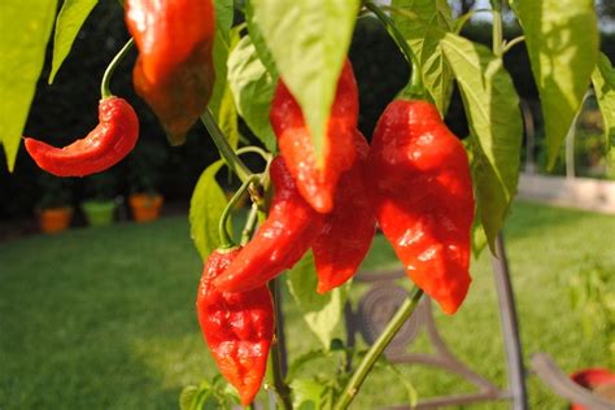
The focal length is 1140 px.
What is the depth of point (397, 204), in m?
0.350
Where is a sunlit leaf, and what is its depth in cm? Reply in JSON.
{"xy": [488, 127], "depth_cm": 37.9}
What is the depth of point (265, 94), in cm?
45.3
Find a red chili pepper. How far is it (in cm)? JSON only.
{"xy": [424, 199], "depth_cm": 35.2}
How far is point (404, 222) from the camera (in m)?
0.352
